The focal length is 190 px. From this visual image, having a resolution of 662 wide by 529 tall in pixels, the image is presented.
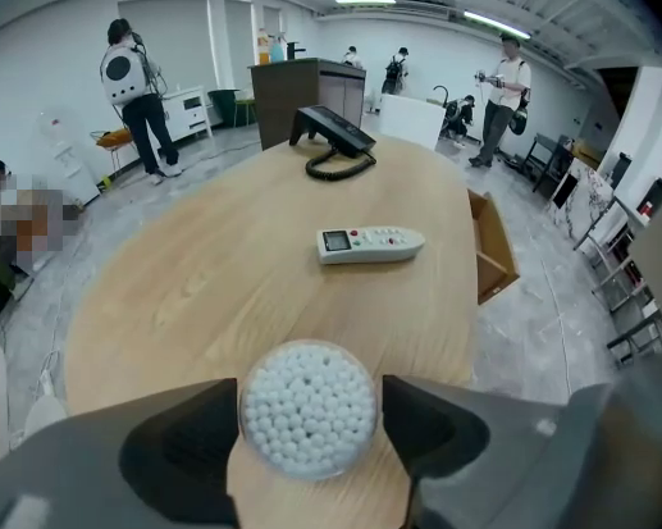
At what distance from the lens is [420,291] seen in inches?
7.67

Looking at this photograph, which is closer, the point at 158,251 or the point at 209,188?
the point at 158,251

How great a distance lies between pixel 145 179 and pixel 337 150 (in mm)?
2284

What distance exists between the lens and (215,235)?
22.6cm

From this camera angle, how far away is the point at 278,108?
98.0cm

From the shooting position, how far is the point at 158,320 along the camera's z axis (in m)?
0.141

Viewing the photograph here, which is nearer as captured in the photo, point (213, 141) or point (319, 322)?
point (319, 322)

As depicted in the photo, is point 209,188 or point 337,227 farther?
point 209,188

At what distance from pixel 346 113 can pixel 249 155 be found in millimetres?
1027

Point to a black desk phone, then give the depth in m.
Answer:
[332,127], 0.409 m

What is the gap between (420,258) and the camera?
8.97 inches

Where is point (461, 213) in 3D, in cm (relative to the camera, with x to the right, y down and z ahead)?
(23.8, -9.6, 31.9)

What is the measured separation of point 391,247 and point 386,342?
0.317 feet

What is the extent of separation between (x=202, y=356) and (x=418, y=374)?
0.181m

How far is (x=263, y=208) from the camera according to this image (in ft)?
0.882

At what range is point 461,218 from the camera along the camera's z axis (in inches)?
12.03

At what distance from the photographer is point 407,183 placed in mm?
365

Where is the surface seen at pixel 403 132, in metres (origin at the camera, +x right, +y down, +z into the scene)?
(0.898, -1.587, 2.059)

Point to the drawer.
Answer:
[492,250]

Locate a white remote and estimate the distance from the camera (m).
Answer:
(369, 245), 0.200 m
